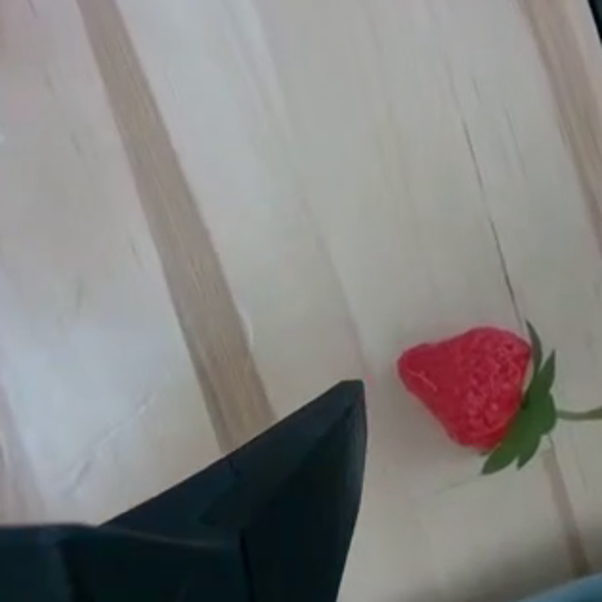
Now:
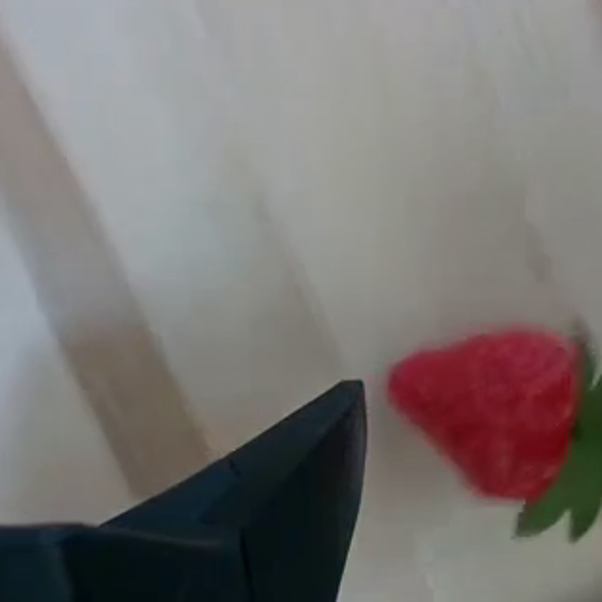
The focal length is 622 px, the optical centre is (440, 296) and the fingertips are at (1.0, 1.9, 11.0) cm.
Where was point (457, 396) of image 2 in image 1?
[445, 376]
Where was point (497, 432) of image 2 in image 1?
[471, 397]
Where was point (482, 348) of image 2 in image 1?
[464, 342]
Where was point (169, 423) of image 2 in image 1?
[247, 393]
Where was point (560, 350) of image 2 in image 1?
[518, 342]
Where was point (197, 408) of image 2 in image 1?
[266, 381]
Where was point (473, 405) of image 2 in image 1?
[455, 379]
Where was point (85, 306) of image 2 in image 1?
[198, 299]
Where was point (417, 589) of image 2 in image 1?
[413, 528]
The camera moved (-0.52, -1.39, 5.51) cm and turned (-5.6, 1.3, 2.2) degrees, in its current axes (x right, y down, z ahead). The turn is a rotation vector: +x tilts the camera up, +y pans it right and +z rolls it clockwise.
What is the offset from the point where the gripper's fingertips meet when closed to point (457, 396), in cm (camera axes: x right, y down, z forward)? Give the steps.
Match in image 1: (445, 376)
Lens distortion: small
Corrected for the turn = (445, 376) rotated by (5.6, -1.3, -2.2) degrees = (433, 315)
Shift in y = 315 − 396 = -81 px
Pixels from centre = 315 − 296 = 19 px
Depth = (focal length × move down − pixels from centre × move ahead) ÷ shift = (622 × (-1.39) − 19 × 5.51) ÷ (-81) = (-864.58 − 104.69) ÷ (-81) = -969.27 ÷ (-81) = 12.0 cm
Right of the camera = (x − centre x) × depth ÷ focal length = (457 − 440) × 12.0 ÷ 622 = 0.3 cm
Down from the camera = (y − centre y) × depth ÷ focal length = (396 − 296) × 12.0 ÷ 622 = 1.9 cm
From the fingertips = (right, down, depth) − fingertips = (0.3, 1.9, 12.0) − (1.0, 1.9, 11.0) = (-0.7, 0.0, 1.0) cm
Is that point where the fingertips would close? maybe
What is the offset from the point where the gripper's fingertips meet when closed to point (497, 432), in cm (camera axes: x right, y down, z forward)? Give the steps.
Match in image 1: (471, 397)
Lens distortion: small
Corrected for the turn = (471, 397) rotated by (5.6, -1.3, -2.2) degrees = (459, 334)
Shift in y = 334 − 432 = -98 px
Pixels from centre = 334 − 296 = 38 px
Depth = (focal length × move down − pixels from centre × move ahead) ÷ shift = (622 × (-1.39) − 38 × 5.51) ÷ (-98) = (-864.58 − 209.38) ÷ (-98) = -1073.96 ÷ (-98) = 11.0 cm
Right of the camera = (x − centre x) × depth ÷ focal length = (497 − 440) × 11.0 ÷ 622 = 1.0 cm
Down from the camera = (y − centre y) × depth ÷ focal length = (432 − 296) × 11.0 ÷ 622 = 2.4 cm
From the fingertips = (right, down, depth) − fingertips = (1.0, 2.4, 11.0) − (1.0, 1.9, 11.0) = (0.0, 0.5, 0.0) cm
Is that point where the fingertips would close? yes
